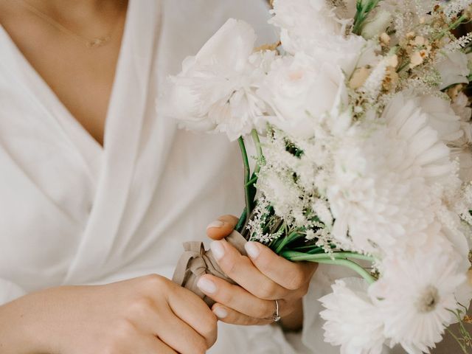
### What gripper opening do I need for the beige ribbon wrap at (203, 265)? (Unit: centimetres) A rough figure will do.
Looks like 5 centimetres.

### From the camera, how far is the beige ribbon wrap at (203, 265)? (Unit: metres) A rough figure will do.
Looks like 0.57 metres.

